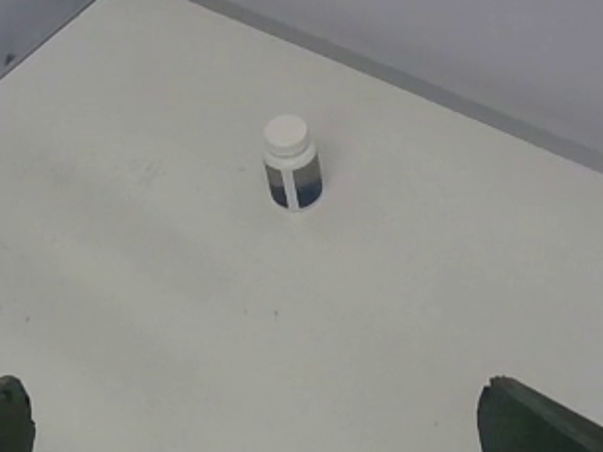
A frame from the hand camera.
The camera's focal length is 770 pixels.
Depth estimate for the surface at (543, 230), please. Use meters. Answer: I'd estimate 0.701 metres.
Depth estimate for the surface at (144, 24), please. Use meters. Answer: I'd estimate 0.956 metres.
Depth estimate for the surface at (548, 16), please. Use meters. Answer: I'd estimate 0.688 metres.
Depth estimate for the surface at (421, 246), please. Use meters. Answer: I'd estimate 0.705 metres.
